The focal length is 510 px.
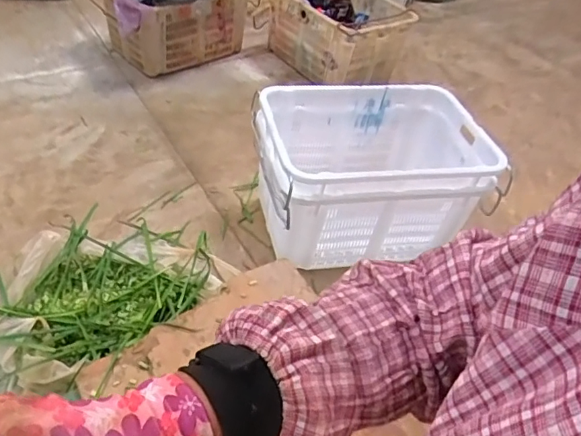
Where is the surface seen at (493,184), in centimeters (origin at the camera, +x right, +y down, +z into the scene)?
(63.8, -10.5, 164.0)

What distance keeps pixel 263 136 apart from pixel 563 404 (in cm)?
140.7

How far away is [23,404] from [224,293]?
0.885m

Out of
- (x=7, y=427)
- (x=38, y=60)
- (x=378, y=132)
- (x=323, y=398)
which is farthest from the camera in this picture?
(x=38, y=60)

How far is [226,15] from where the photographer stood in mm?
2440

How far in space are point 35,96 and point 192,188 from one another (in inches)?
35.50

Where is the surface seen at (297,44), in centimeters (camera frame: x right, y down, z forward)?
(3.5, -90.6, 264.1)

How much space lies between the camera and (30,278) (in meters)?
1.169

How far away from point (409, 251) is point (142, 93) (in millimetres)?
1371

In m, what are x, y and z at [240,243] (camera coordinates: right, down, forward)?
(-0.176, 0.088, 1.757)

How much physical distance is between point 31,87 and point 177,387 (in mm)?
2297

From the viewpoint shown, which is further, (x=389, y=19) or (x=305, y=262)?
(x=389, y=19)

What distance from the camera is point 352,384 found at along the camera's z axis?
306 mm

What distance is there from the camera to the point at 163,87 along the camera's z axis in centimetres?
234.4

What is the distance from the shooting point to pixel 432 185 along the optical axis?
1.521 metres

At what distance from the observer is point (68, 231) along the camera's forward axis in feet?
4.075

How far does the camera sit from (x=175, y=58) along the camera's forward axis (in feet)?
7.914

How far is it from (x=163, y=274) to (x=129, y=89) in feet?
4.473

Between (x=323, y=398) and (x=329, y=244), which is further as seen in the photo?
(x=329, y=244)

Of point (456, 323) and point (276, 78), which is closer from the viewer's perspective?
point (456, 323)

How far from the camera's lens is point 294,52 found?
2.695m

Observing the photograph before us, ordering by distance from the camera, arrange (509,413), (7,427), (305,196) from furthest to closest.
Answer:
(305,196)
(509,413)
(7,427)

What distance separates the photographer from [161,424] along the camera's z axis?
253mm
